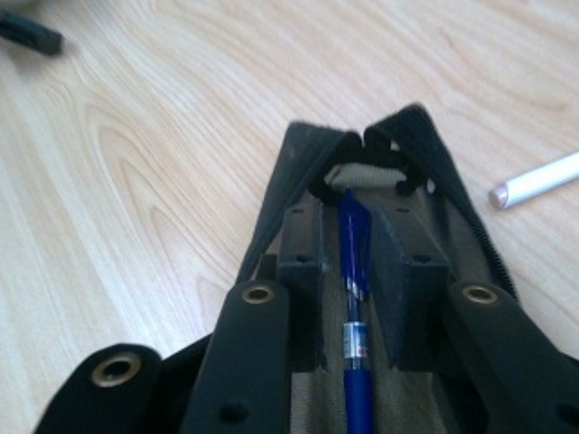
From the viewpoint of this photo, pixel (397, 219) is 0.091 metres away.
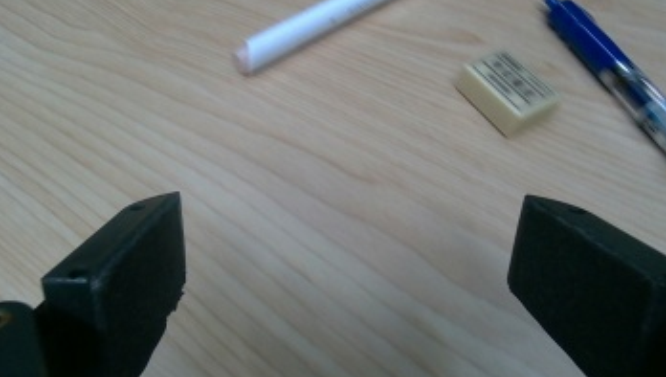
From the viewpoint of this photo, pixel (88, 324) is 0.060 metres away.
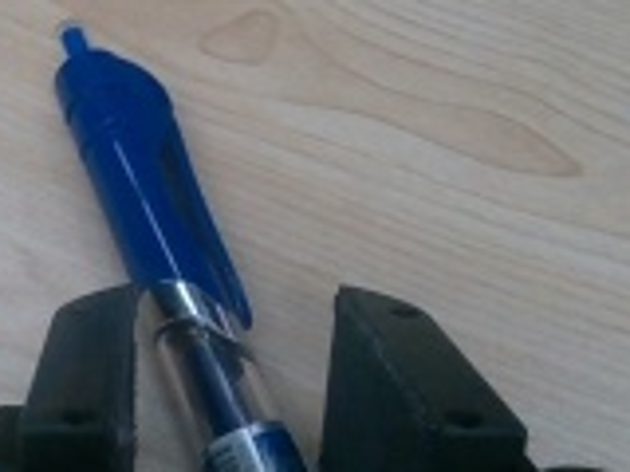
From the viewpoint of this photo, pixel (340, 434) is 0.091 metres away.
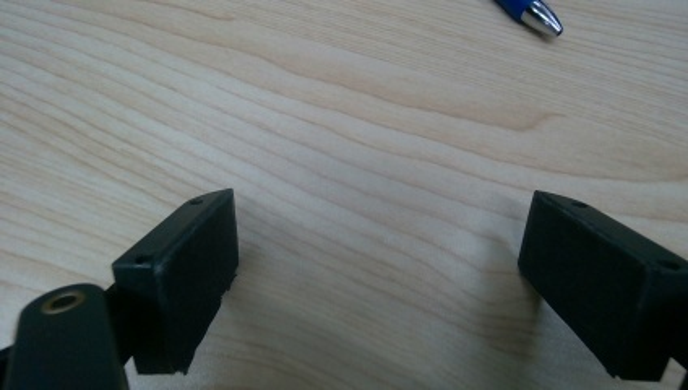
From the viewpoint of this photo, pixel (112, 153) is 0.119 metres away.
